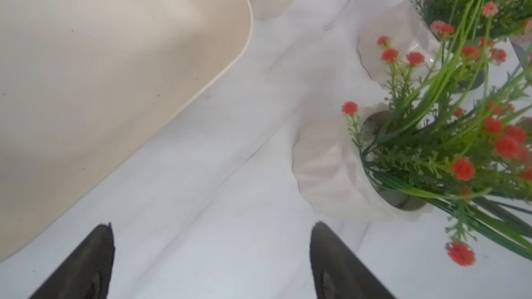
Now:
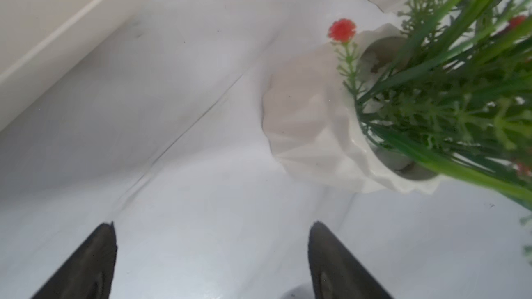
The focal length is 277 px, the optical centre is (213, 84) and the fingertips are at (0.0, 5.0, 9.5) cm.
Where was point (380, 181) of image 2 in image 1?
[380, 209]
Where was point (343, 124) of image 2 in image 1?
[352, 167]
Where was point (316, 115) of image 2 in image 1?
[333, 160]
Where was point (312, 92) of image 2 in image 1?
[330, 145]
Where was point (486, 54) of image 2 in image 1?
[446, 125]
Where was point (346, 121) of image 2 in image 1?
[354, 165]
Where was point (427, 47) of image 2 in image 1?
[407, 119]
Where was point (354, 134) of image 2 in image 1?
[360, 174]
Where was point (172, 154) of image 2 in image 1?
[227, 185]
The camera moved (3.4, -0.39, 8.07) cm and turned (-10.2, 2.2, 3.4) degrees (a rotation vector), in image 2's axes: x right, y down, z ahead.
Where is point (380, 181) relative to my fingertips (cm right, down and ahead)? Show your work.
In image 1: (380, 209)
Lens distortion: small, but non-square pixels can throw off triangulation
Depth ≈ 13.8 cm
Right of the camera ≈ 8.4 cm
Down from the camera ≈ 4.6 cm
From the fingertips = (right, down, depth) − fingertips = (8.4, 4.6, 13.8) − (0.0, 5.0, 9.5) = (8.4, -0.4, 4.3) cm
Would the fingertips close on that exact spot? no
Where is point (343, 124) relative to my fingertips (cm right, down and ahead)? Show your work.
In image 1: (352, 167)
Lens distortion: small, but non-square pixels can throw off triangulation
Depth ≈ 13.3 cm
Right of the camera = (x − centre x) × depth / focal length = (343 − 213) × 13.3 / 277 = 6.2 cm
Down from the camera = (y − centre y) × depth / focal length = (124 − 84) × 13.3 / 277 = 1.9 cm
From the fingertips = (right, down, depth) − fingertips = (6.2, 1.9, 13.3) − (0.0, 5.0, 9.5) = (6.2, -3.1, 3.8) cm
Would the fingertips close on that exact spot? no
